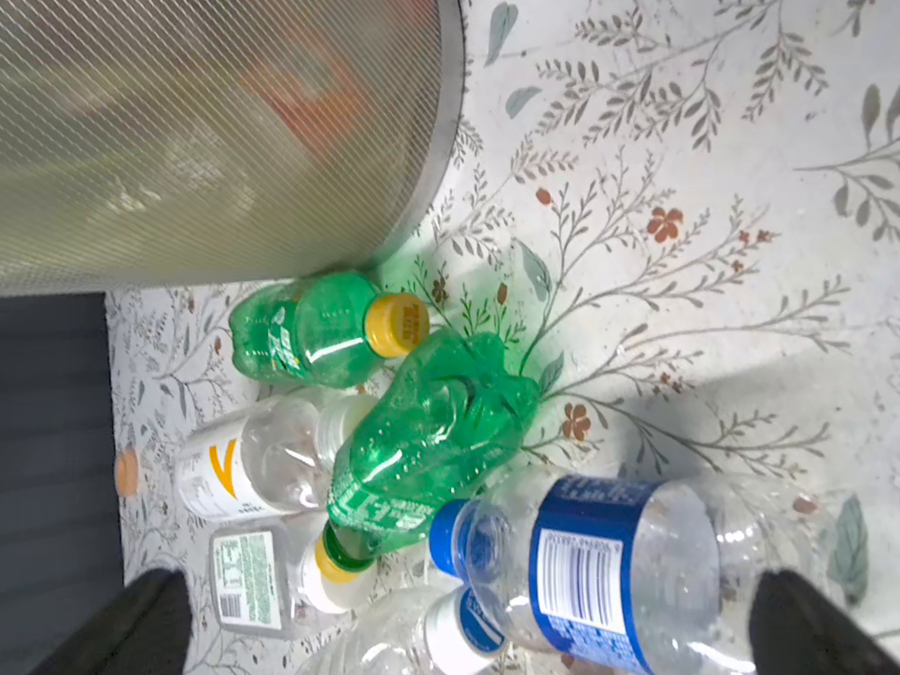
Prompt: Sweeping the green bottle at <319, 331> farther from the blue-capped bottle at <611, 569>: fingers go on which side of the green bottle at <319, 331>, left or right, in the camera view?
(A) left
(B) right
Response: B

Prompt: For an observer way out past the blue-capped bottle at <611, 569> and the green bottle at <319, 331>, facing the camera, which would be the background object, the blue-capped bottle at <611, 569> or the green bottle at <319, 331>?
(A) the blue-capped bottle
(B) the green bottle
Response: A

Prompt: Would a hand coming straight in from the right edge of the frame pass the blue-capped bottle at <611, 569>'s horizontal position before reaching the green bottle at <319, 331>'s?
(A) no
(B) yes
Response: B

